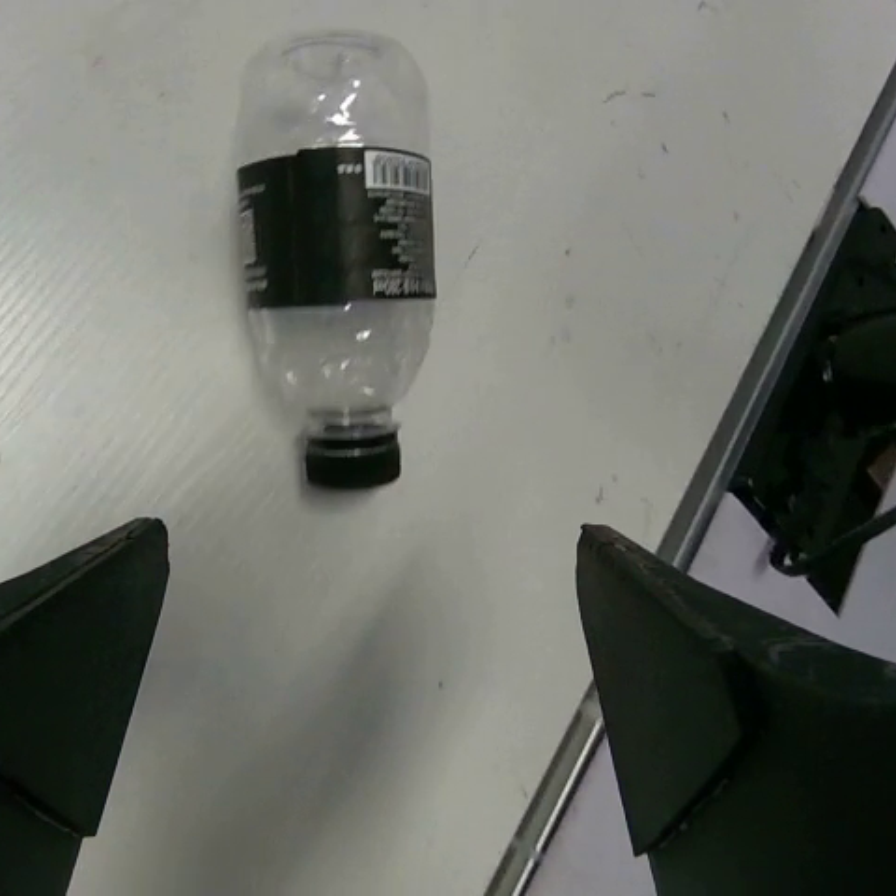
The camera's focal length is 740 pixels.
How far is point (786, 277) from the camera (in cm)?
39.3
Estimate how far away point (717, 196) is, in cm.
36.9
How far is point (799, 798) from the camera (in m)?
0.07
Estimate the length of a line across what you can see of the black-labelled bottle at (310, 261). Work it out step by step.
Physical size ≈ 5.7 cm
Opposite edges: (244, 265), (432, 256)
Size in pixels = √((432 - 244)² + (265 - 256)²) = 188 px
